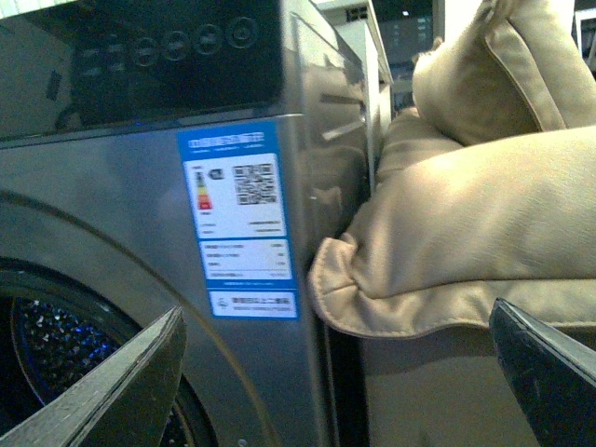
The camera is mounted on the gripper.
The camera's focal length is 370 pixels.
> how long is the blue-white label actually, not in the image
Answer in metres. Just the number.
0.132
